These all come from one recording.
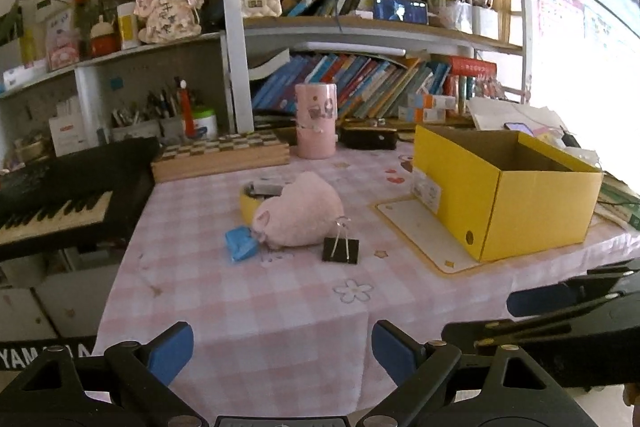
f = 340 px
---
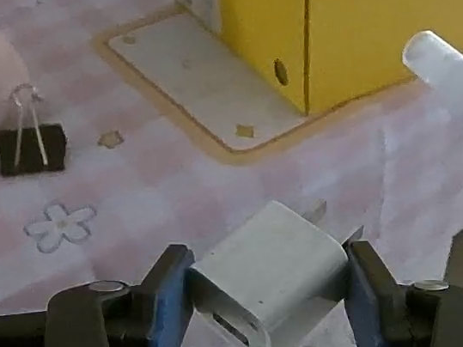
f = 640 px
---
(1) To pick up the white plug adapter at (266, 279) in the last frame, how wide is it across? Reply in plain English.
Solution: The real width of the white plug adapter at (266, 279) in the last frame is roughly 3.3 centimetres.
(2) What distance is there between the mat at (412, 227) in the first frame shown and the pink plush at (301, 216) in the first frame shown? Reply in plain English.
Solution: A straight line from the mat at (412, 227) in the first frame shown to the pink plush at (301, 216) in the first frame shown would be 17.0 centimetres long.
